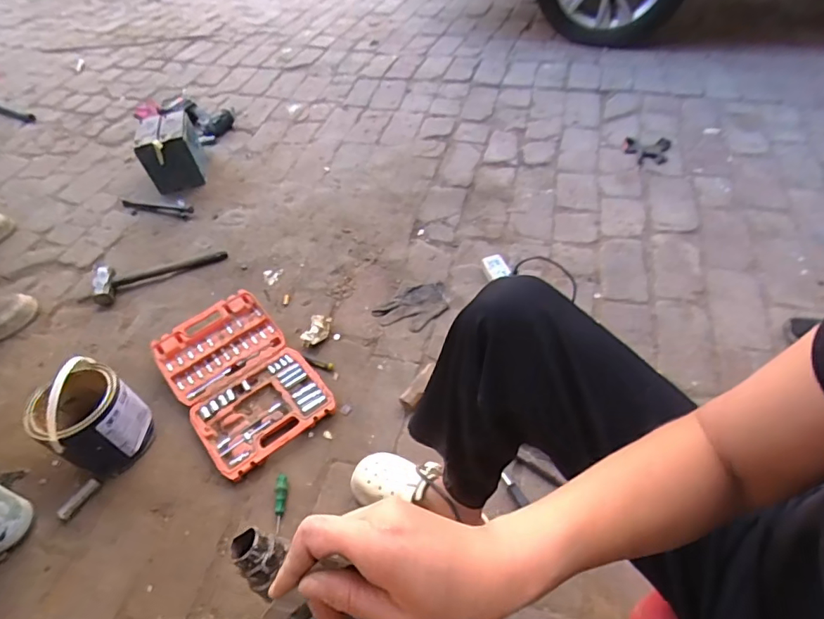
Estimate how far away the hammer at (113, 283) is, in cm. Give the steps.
Opposite edges: (93, 275), (227, 258)
Physical size parallel to the image plane ≈ 35.5 cm
Size in the image = √((227 - 93)² + (275 - 258)²) = 135 px
Focal length ≈ 480 px
Depth = focal length × physical size / size in the image = 480 × 35.5 / 135 = 126.2 cm
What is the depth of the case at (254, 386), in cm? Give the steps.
Opposite edges: (193, 317), (284, 445)
Physical size parallel to the image plane ≈ 33.6 cm
Size in the image = √((284 - 193)² + (445 - 317)²) = 157 px
Depth = focal length × physical size / size in the image = 480 × 33.6 / 157 = 102.7 cm
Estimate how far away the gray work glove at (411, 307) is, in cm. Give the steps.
Opposite edges: (383, 326), (445, 286)
Physical size parallel to the image plane ≈ 17.8 cm
Size in the image = √((445 - 383)² + (326 - 286)²) = 74 px
Depth = focal length × physical size / size in the image = 480 × 17.8 / 74 = 115.5 cm
